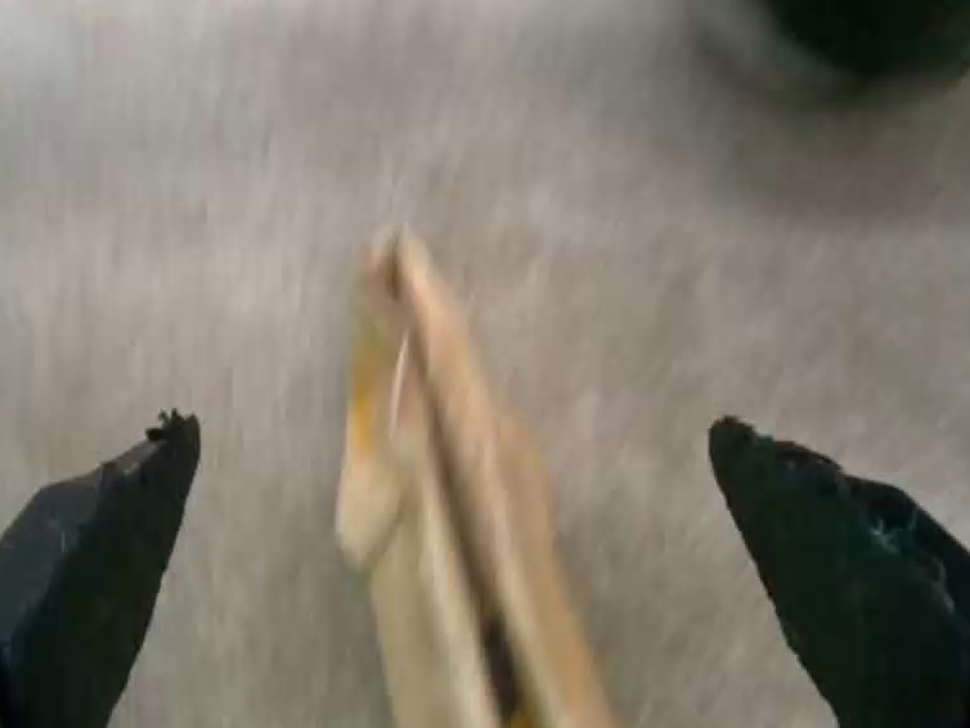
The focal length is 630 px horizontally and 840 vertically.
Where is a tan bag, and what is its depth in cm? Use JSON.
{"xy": [470, 593], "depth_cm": 17.7}
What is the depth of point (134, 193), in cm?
28.4
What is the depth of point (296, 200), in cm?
28.4
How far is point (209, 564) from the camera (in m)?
0.218
